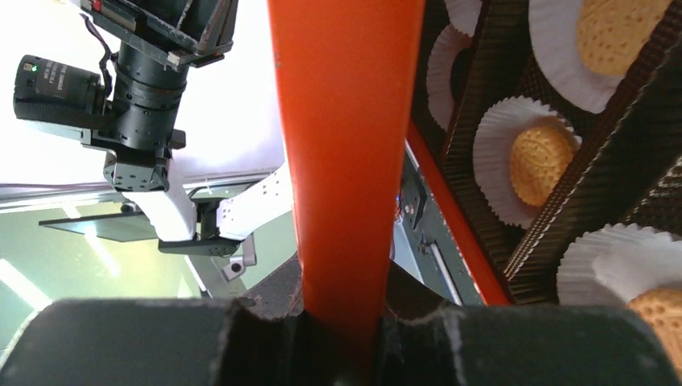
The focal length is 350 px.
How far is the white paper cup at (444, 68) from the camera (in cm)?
29.2
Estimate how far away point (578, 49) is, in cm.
17.2
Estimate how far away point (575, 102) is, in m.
0.177
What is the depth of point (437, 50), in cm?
30.3
